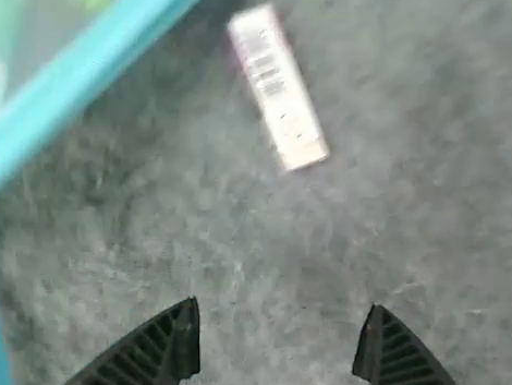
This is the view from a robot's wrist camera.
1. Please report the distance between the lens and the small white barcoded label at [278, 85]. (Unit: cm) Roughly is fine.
19
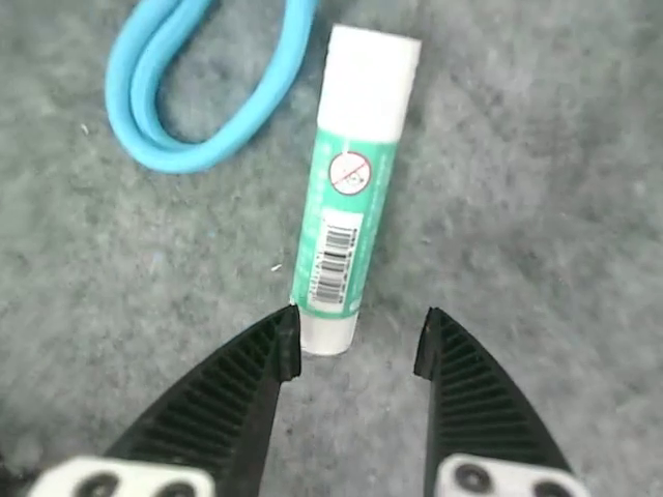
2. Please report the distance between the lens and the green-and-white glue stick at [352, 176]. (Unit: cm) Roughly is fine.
11
